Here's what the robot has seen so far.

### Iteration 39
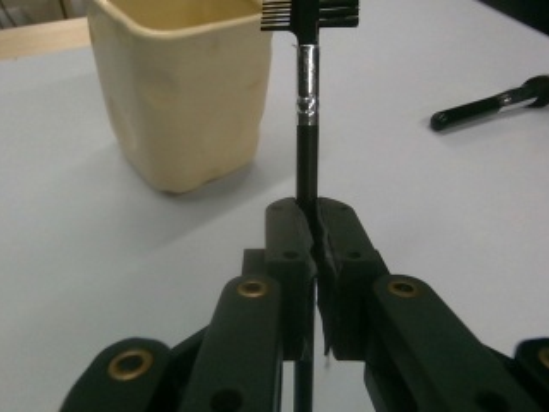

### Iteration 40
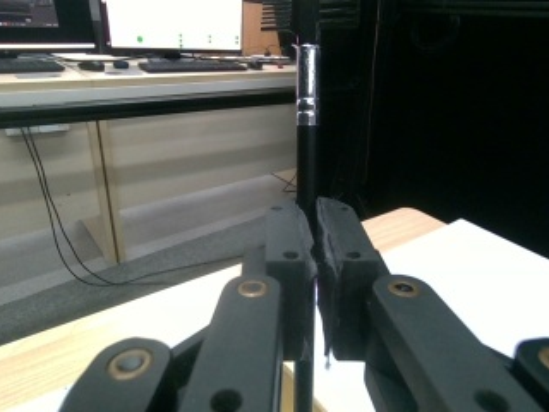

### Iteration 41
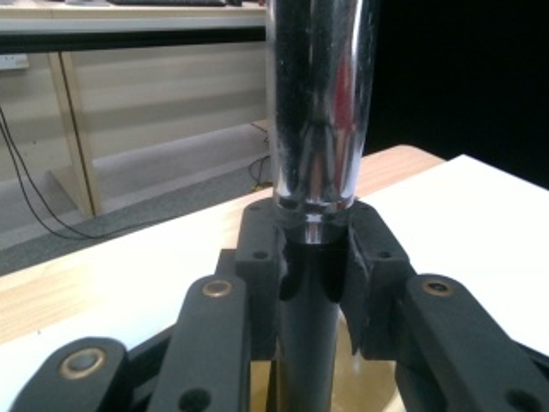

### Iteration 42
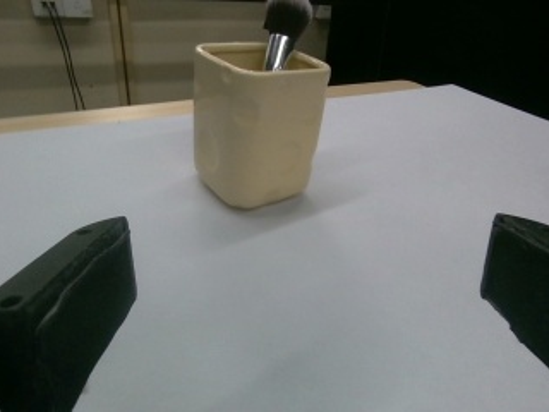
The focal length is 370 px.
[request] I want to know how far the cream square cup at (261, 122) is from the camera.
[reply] 25 cm from the camera.
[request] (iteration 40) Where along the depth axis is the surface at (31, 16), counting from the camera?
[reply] Approximately 129 cm.
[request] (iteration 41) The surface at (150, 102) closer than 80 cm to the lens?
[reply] No.
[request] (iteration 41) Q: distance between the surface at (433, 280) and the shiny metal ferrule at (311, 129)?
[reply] roughly 4 cm
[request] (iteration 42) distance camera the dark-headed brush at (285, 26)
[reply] 28 cm or so.
